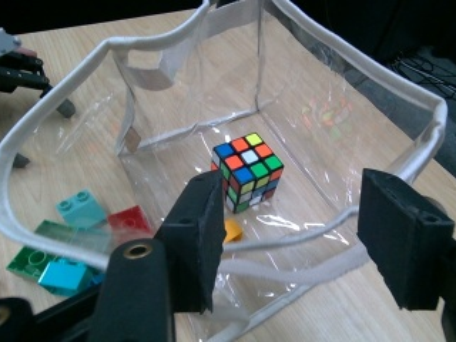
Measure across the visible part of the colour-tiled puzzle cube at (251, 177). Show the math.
Real span ≈ 7.3 cm
Edges: (236, 139), (261, 200)
Apparent span = √((261 - 236)² + (200 - 139)²) = 66 px
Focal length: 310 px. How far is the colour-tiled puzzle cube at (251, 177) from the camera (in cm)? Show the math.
Depth = focal length × real span / apparent span = 310 × 7.3 / 66 = 34.3 cm
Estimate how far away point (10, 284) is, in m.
0.270
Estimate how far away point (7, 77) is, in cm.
33.1
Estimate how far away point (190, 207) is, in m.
0.078
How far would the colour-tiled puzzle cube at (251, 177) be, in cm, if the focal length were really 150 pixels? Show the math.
Depth = focal length × real span / apparent span = 150 × 7.3 / 66 = 16.6 cm
